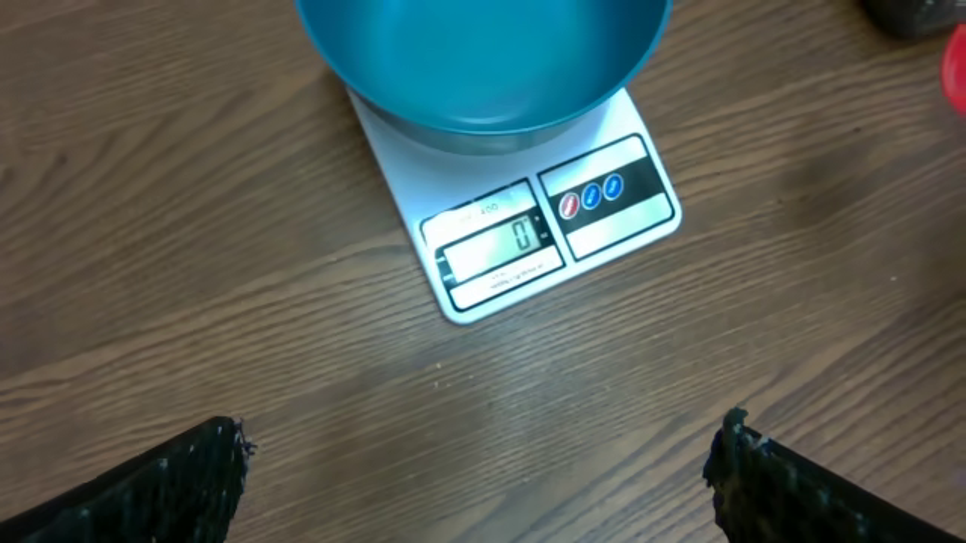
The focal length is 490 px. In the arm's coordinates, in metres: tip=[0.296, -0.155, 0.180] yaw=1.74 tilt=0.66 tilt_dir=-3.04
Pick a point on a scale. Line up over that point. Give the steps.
Scale: at (529, 216)
Spot straight below the gripper: (464, 397)
Offset right in the image ≈ 0.033 m
Offset up in the image ≈ 0.101 m
Image right, in the arm's axes = (cos(yaw), sin(yaw)) = (cos(1.74), sin(1.74)) = (-0.168, 0.986)
Image up, in the arm's axes = (-sin(yaw), cos(yaw)) = (-0.986, -0.168)
Move = offset right · image right + offset up · image up = 0.033 · (-0.168, 0.986) + 0.101 · (-0.986, -0.168) = (-0.105, 0.016) m
New position = tip + move = (0.296, -0.155) + (-0.105, 0.016) = (0.191, -0.139) m
Length of the move = √((-0.105)² + 0.016²) = 0.106 m
Lined up to begin with (within 0.02 m)? 0.106 ≥ 0.02, so no
